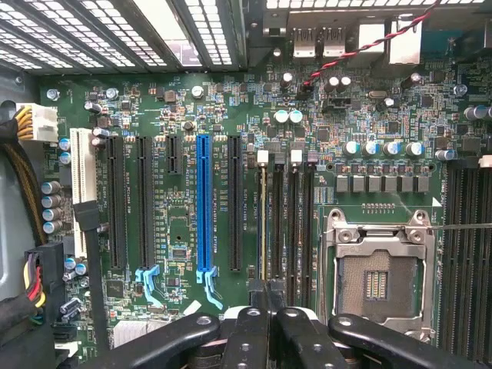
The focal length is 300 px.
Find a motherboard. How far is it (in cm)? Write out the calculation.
Position in the image: (229, 180)
Edge pixels: (53, 213), (479, 202)
Size in the image = √((479 - 53)² + (213 - 202)²) = 426 px
Physical size ≈ 29.1 cm
Depth = focal length · physical size / size in the image = 300 · 29.1 / 426 = 20.5 cm
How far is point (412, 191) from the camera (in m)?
0.20
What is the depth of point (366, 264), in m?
0.20
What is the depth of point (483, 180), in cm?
19.7
